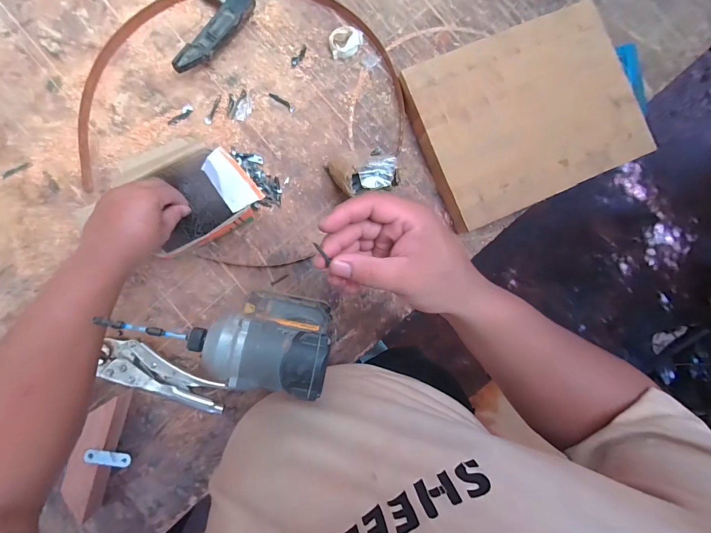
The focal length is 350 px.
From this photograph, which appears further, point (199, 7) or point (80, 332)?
point (199, 7)

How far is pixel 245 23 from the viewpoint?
511 mm

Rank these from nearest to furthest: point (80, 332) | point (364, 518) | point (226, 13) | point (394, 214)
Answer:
point (364, 518) → point (394, 214) → point (80, 332) → point (226, 13)

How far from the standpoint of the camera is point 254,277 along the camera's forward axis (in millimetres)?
511

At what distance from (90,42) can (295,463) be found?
0.624 m

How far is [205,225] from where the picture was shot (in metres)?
0.480

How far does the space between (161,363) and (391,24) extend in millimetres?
613

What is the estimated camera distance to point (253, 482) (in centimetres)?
26.3

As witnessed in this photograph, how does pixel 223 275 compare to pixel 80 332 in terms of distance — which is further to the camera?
pixel 223 275

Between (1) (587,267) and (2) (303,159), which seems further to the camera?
(1) (587,267)

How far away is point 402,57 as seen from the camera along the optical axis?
0.540 metres

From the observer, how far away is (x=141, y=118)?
494 millimetres

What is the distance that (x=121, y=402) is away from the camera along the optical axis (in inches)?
18.80

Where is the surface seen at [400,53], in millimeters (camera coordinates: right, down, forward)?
(70, -339, 541)

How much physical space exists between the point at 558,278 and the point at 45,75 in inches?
67.17

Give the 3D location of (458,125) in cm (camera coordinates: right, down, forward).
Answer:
(15.0, -20.7, 50.3)

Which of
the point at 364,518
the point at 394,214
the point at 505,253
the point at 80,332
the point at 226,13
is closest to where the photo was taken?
the point at 364,518

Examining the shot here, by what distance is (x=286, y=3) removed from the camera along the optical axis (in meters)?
0.519

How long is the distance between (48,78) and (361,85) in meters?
0.452

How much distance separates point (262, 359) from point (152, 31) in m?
0.525

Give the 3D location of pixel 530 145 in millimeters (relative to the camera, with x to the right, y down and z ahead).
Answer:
(266, -186, 531)

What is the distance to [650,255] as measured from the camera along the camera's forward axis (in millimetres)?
1534

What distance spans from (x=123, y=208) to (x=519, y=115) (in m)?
0.546
